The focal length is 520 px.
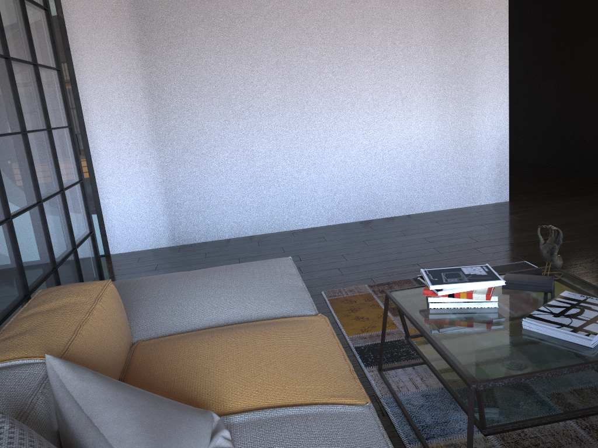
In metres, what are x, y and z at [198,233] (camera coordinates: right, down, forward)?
(-0.94, 0.05, 4.87)

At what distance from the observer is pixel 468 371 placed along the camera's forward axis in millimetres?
1489

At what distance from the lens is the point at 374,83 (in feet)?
15.8

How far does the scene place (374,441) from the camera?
4.23 feet

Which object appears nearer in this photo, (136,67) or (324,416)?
(324,416)

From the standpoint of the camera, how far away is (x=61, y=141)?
3316 mm

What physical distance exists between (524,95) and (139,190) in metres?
5.57

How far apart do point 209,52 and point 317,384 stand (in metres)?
3.69

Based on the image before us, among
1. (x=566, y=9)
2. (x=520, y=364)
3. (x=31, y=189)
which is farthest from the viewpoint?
(x=566, y=9)

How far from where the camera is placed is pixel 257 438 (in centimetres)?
127

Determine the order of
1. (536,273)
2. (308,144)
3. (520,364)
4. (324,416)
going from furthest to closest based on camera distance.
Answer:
(308,144) → (536,273) → (520,364) → (324,416)

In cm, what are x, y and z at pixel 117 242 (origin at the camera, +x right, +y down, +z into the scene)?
(-167, 14, 478)

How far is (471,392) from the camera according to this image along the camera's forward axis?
4.68ft

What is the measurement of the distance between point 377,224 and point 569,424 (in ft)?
10.3

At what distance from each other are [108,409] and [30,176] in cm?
200

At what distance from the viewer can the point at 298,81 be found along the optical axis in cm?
470

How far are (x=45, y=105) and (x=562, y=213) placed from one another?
419 cm

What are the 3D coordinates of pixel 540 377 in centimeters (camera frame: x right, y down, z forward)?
(69, 43, 148)

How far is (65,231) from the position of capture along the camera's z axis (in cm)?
315

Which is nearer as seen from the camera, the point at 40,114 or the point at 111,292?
the point at 111,292

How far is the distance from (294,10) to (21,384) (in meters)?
4.10

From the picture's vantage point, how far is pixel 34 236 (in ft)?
8.74
